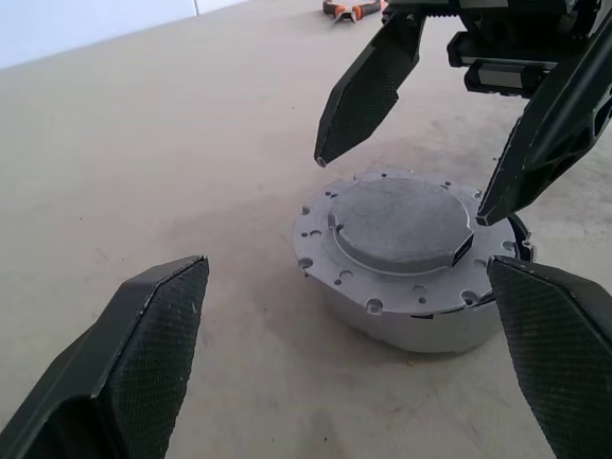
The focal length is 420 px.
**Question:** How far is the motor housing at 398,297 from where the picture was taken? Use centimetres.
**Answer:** About 14.3 cm.

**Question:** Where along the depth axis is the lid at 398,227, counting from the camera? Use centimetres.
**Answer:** Depth: 16.2 cm.

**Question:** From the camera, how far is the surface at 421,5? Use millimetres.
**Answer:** It's about 170 mm away.

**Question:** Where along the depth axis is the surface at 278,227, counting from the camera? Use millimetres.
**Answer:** That's 233 mm.

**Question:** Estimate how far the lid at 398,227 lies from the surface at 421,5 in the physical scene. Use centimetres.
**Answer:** Around 9.2 cm, point to point.

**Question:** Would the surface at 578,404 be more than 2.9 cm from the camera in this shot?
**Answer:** yes

